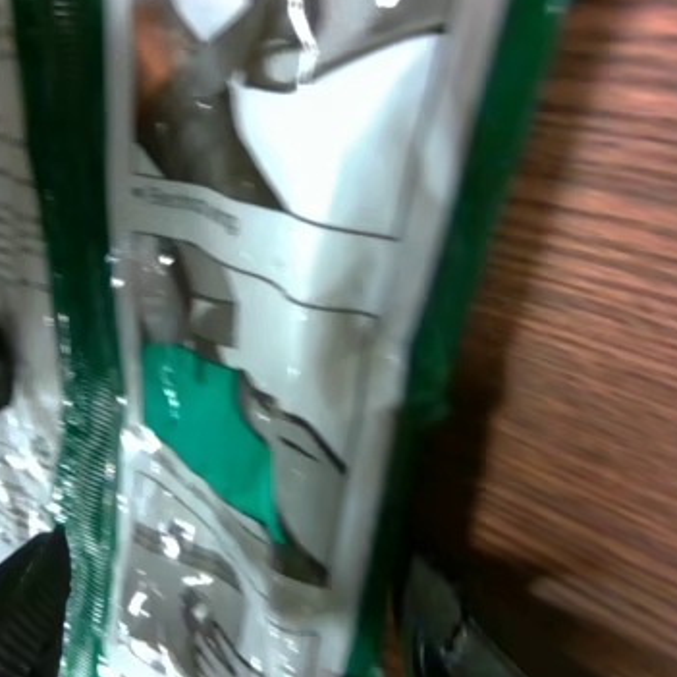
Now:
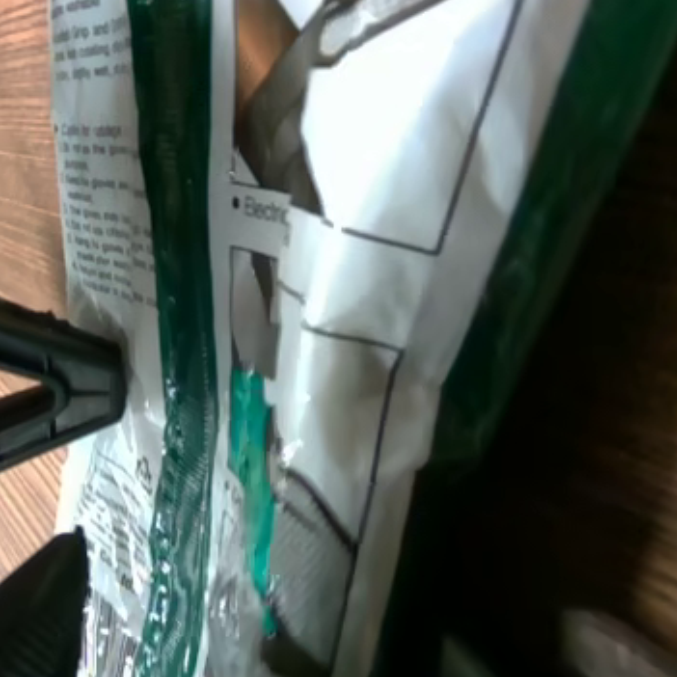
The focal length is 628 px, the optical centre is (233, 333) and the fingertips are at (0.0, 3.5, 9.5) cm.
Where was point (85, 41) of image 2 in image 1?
out of view
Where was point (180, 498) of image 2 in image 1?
[82, 470]
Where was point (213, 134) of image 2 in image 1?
[108, 128]
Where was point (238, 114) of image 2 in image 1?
[138, 113]
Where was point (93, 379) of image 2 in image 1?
out of view
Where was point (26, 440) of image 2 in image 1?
out of view
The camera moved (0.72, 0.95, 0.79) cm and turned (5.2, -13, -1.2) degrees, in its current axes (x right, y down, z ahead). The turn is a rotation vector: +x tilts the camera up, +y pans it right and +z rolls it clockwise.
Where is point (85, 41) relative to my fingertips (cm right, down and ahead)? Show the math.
Same point in image 1: out of view, so can't triangulate
Depth by eye: about 12.0 cm
Right of the camera = (x - centre x) * depth / focal length = (85 - 233) * 12.0 / 628 = -2.8 cm
Down from the camera = (y - centre y) * depth / focal length = (41 - 333) * 12.0 / 628 = -5.6 cm
Offset = (right, down, depth) - fingertips = (-2.8, -5.6, 12.0) - (0.0, 3.5, 9.5) = (-2.8, -9.1, 2.5) cm
Between the fingers? no
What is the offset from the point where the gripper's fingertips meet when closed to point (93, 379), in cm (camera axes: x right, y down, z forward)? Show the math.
Same point in image 1: out of view, so can't triangulate
Depth by eye: about 13.6 cm
Right of the camera = (x - centre x) * depth / focal length = (93 - 233) * 13.6 / 628 = -3.0 cm
Down from the camera = (y - centre y) * depth / focal length = (379 - 333) * 13.6 / 628 = 1.0 cm
Offset = (right, down, depth) - fingertips = (-3.0, 1.0, 13.6) - (0.0, 3.5, 9.5) = (-3.0, -2.5, 4.1) cm
Between the fingers? no
